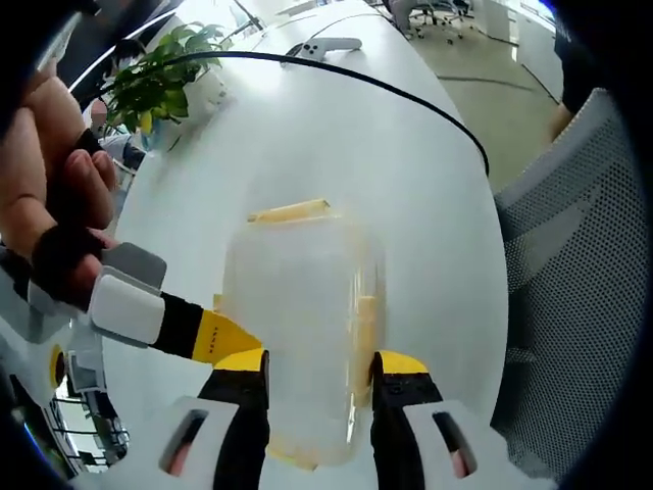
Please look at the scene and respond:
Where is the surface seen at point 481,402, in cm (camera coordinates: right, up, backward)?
(13.8, -13.1, -11.6)

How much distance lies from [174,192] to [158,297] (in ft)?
1.480

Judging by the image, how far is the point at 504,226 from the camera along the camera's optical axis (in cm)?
15.6

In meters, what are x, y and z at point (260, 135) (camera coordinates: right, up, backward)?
(-0.105, 0.195, -0.311)

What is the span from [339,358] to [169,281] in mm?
319

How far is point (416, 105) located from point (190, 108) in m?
0.545

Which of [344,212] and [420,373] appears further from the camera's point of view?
[344,212]

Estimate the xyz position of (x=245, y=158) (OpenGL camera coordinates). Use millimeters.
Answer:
(-125, 149, -305)

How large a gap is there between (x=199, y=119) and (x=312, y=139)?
1.473ft

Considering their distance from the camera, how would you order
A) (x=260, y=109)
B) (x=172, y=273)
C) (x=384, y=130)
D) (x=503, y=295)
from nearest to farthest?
(x=503, y=295), (x=384, y=130), (x=172, y=273), (x=260, y=109)

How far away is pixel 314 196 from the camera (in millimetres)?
232

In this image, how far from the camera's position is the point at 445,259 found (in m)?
0.165

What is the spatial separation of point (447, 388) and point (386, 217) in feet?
0.544

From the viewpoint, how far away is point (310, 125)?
0.271 meters

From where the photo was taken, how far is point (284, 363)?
0.190 m

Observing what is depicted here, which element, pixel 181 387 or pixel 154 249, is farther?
pixel 154 249

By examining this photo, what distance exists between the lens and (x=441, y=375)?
140 mm

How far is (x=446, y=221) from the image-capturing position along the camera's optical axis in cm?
17.3

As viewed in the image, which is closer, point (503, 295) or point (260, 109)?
point (503, 295)

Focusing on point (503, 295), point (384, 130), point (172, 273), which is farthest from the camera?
point (172, 273)

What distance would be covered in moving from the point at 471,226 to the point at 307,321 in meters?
0.176

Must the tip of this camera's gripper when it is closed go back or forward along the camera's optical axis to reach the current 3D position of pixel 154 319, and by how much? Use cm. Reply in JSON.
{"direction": "back", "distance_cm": 6.4}

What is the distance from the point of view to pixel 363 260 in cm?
19.3

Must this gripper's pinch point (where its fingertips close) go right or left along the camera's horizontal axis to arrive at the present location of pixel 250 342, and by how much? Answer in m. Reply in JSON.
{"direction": "left", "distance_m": 0.036}

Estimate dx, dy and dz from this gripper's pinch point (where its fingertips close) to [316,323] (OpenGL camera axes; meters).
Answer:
(-0.004, -0.013, -0.065)

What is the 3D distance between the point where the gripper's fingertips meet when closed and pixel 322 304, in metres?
0.067

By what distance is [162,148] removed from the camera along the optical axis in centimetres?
50.7
